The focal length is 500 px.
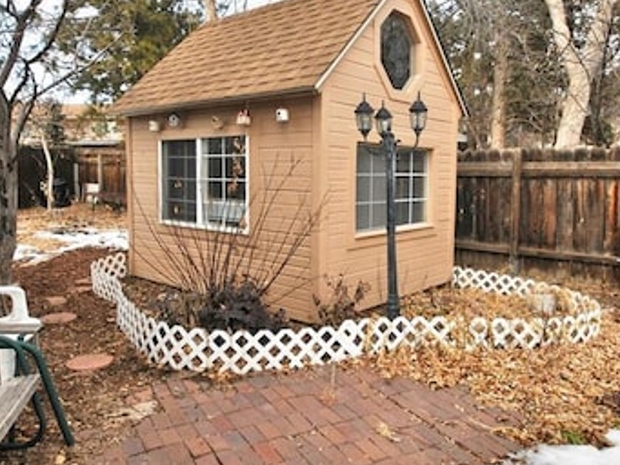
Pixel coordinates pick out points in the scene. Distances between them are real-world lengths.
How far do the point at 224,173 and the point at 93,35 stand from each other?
329cm

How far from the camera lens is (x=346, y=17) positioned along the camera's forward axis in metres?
5.79

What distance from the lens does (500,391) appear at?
416 centimetres

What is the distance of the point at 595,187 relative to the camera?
7350mm

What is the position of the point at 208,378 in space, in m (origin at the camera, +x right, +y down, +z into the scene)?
(-0.87, 1.23, 4.37)

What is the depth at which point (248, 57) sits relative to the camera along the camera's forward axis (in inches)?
256

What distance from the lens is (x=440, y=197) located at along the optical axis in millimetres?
7227

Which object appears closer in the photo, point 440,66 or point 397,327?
point 397,327

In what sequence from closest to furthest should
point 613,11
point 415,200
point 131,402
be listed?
point 131,402 → point 415,200 → point 613,11

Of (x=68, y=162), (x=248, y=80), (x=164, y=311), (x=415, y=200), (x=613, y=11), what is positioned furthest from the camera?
(x=68, y=162)

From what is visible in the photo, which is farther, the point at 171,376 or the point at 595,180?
the point at 595,180

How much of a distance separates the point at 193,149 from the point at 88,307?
2462 mm

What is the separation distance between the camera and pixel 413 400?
398 centimetres

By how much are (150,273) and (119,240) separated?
416cm

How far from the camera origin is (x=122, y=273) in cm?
815

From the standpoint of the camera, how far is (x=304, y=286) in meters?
5.69

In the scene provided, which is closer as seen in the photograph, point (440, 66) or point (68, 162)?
point (440, 66)

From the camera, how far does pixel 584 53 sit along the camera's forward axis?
10.2m

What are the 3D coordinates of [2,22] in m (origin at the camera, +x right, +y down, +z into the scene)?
(-3.44, -2.36, 5.47)

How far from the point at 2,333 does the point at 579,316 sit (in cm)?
516

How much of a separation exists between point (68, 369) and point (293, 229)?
2.60 m

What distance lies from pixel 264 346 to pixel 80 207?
1444cm

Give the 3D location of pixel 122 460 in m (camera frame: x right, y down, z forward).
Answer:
(-1.13, 1.37, 3.13)
